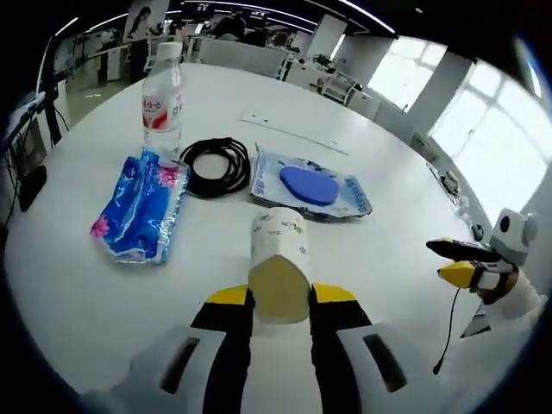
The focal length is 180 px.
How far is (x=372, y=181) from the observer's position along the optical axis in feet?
1.374

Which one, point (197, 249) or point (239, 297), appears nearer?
point (239, 297)

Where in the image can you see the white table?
(78,285)

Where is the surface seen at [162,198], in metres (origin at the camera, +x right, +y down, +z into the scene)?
(-0.139, -0.008, 0.181)

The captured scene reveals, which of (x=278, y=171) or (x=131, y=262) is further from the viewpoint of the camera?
(x=278, y=171)

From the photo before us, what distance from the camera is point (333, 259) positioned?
0.237 meters

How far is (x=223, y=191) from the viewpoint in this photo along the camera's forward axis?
231mm

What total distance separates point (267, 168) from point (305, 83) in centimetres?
304.2

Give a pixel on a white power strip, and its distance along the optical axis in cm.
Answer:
[292,134], 41.3 cm

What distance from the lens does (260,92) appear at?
550mm

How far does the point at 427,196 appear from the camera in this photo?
0.579 meters

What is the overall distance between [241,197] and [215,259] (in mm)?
96

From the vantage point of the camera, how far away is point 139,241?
0.142 m

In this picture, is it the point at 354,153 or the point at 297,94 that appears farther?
the point at 297,94

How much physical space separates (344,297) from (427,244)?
0.221 metres

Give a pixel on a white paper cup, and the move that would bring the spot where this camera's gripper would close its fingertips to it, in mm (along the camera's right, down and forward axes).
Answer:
[278, 264], offset (1, -21, -35)

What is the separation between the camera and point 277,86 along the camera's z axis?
678mm

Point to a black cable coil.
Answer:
[216, 166]

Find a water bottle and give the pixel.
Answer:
[162, 97]

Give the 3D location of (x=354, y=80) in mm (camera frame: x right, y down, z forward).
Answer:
(1269, -2183, 2455)

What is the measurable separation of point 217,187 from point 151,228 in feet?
0.336

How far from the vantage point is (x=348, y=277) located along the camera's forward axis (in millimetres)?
226

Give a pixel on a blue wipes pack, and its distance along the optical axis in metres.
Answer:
[310,185], 0.294 metres
